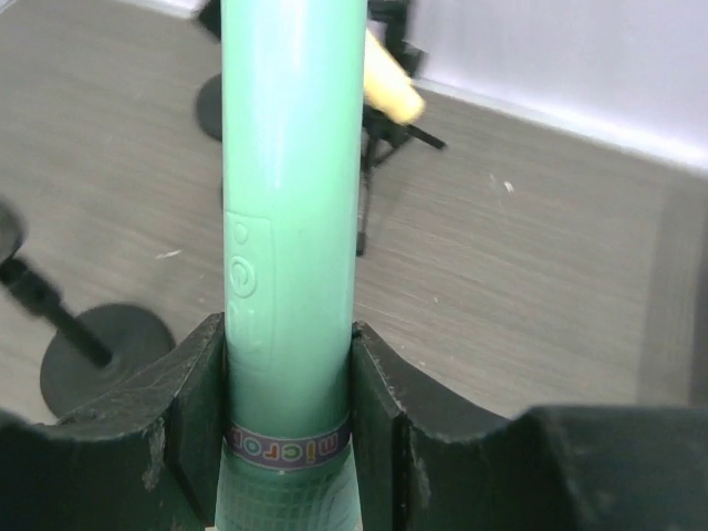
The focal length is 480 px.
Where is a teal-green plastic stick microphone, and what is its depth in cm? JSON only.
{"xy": [292, 39], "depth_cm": 9.5}
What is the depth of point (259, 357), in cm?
11.2
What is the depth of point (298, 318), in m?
0.109
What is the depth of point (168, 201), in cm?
49.3
